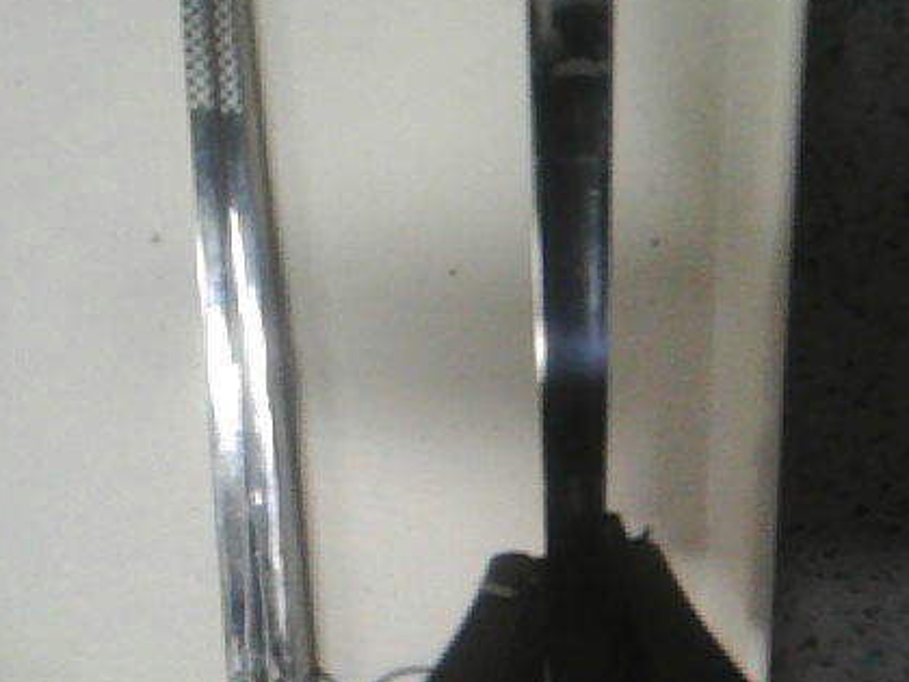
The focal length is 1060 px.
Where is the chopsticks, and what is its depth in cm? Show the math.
Pixel: (232, 390)
Edge pixels: (204, 354), (288, 347)
Size in the image = √((288 - 204)² + (354 - 347)²) = 84 px
Actual size ≈ 1.3 cm
Depth = focal length × actual size / size in the image = 1060 × 1.3 / 84 = 16.4 cm
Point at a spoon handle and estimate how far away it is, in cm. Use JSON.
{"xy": [572, 260], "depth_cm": 9.3}
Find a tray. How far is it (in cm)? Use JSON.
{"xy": [50, 172], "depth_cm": 15.4}
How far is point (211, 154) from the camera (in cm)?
15.0
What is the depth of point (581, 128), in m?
0.087
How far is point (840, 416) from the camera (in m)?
0.151
